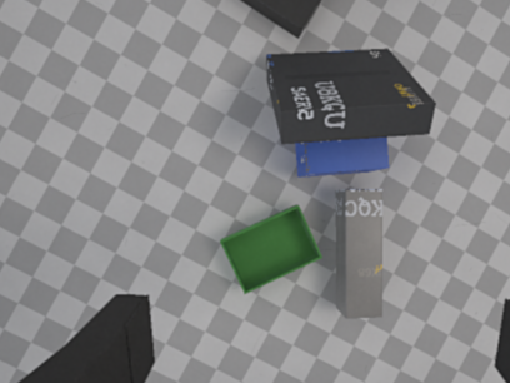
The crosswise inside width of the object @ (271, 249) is 4.0 centimetres.
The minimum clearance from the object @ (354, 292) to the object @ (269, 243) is 1.5 centimetres.
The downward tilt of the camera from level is 88°.
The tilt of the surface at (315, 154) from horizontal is 0°.
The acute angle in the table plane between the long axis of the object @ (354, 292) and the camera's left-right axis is 89°.
